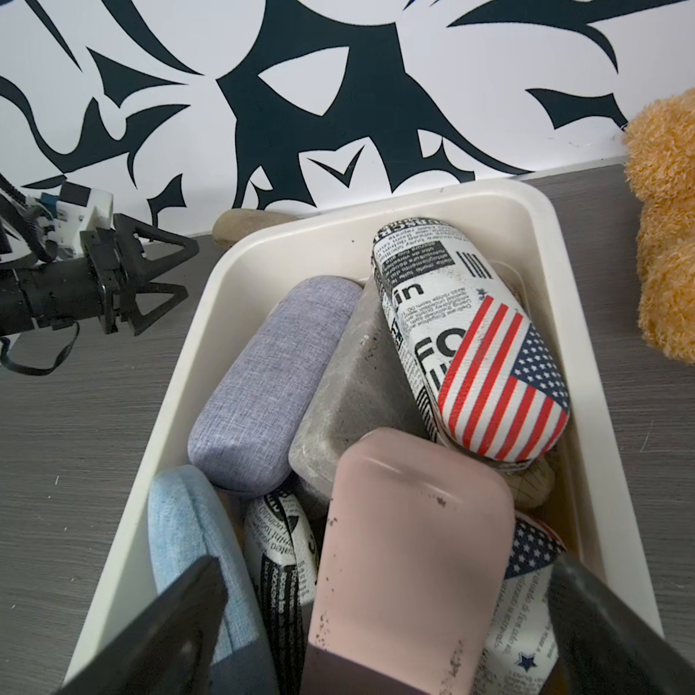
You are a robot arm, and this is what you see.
The separation between the fingertips and the pink case at x=416, y=500 measures 44 mm.
